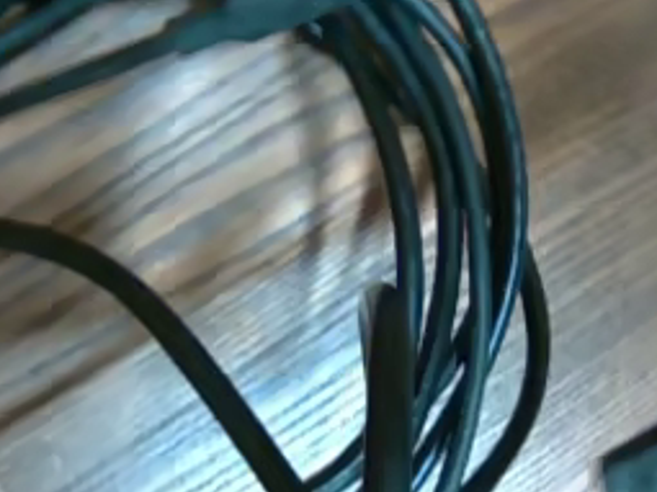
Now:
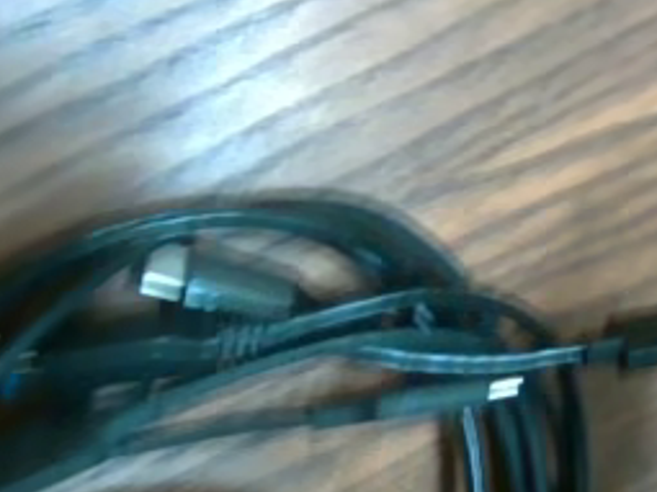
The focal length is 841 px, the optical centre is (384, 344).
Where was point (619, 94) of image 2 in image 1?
out of view
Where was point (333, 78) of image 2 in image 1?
out of view
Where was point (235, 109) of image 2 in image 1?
out of view
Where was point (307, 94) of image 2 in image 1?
out of view
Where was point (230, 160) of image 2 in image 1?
out of view
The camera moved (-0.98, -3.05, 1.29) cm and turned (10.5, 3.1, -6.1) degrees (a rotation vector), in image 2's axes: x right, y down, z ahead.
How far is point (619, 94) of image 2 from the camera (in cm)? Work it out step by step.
Same point in image 1: out of view, so can't triangulate
Estimated depth ≈ 18.0 cm
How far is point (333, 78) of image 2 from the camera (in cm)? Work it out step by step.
Same point in image 1: out of view, so can't triangulate
Estimated depth ≈ 15.5 cm
